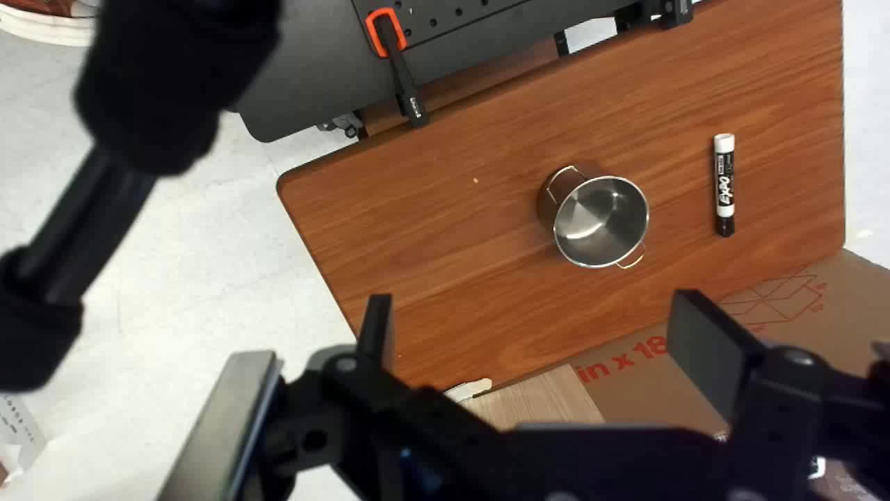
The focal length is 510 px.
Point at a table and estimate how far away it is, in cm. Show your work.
Pixel: (431, 229)
Endpoints: (334, 298), (840, 102)
Span in pixels = √((840 − 334)² + (298 − 102)²) = 543 px
Real span ≈ 60.8 cm
Distance = focal length × real span / span in pixels = 510 × 60.8 / 543 = 57.1 cm
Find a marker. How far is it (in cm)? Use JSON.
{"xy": [725, 187], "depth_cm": 58.6}
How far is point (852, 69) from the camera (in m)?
1.27
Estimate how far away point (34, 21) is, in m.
0.44
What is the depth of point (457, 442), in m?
0.08
